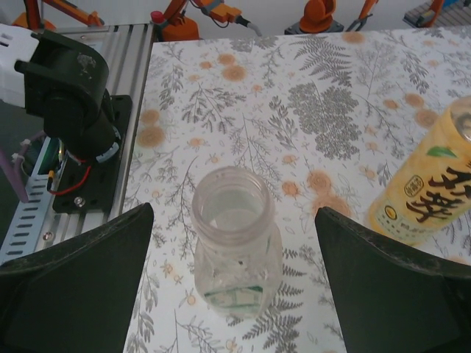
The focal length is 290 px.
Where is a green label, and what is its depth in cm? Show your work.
Position in the image: (244, 299)
Edge pixels: (206, 299), (261, 299)
Apparent size = 261 - 206 = 55 px
Physical size ≈ 4.0 cm
Distance = focal length × physical size / apparent size = 290 × 4.0 / 55 = 21.1 cm
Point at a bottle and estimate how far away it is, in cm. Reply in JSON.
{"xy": [232, 290], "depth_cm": 19.1}
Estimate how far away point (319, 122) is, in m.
0.42
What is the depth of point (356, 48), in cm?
51.7
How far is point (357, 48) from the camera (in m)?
0.52
